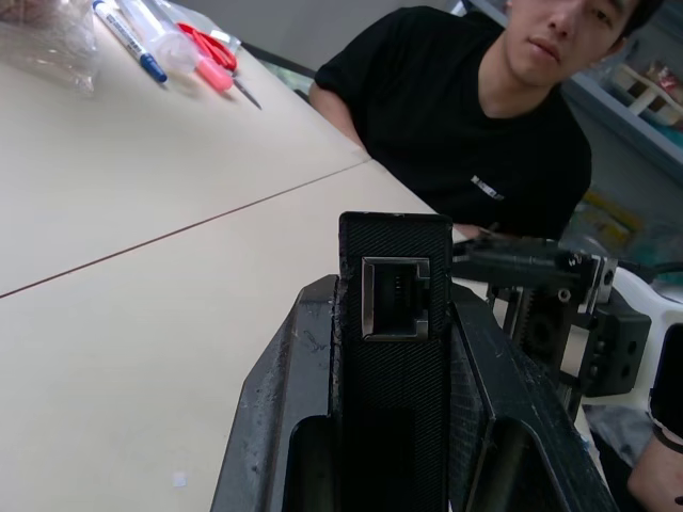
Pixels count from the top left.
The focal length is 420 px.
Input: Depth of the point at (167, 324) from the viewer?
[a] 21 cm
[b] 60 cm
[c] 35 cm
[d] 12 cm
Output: a
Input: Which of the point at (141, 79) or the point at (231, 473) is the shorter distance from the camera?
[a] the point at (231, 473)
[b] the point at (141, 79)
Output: a
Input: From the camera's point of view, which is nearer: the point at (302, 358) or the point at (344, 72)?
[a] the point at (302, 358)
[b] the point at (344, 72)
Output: a
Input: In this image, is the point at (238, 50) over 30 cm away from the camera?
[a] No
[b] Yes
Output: b
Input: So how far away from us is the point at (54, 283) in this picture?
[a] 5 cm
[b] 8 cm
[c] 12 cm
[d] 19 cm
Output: d
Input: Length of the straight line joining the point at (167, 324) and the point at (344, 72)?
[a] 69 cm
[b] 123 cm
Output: a
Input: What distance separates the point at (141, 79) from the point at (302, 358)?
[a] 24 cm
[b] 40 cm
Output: b
